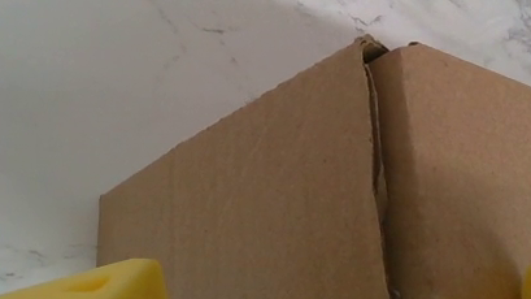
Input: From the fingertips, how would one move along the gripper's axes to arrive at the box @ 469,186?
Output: right: 2.3 cm, then up: 1.7 cm, then forward: 0.9 cm
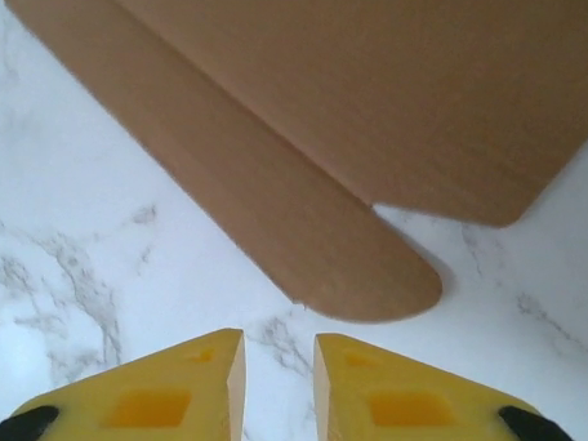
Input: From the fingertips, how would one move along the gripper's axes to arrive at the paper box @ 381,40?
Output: right: 4.6 cm, then up: 2.4 cm, then forward: 17.0 cm
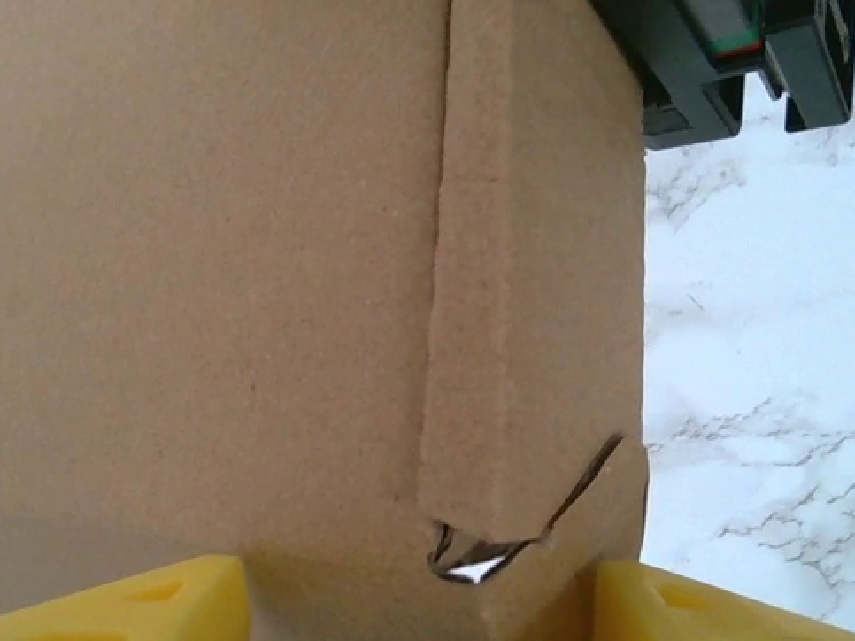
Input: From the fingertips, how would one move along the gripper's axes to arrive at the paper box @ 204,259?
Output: left: 3.3 cm, then up: 3.7 cm, then forward: 3.1 cm
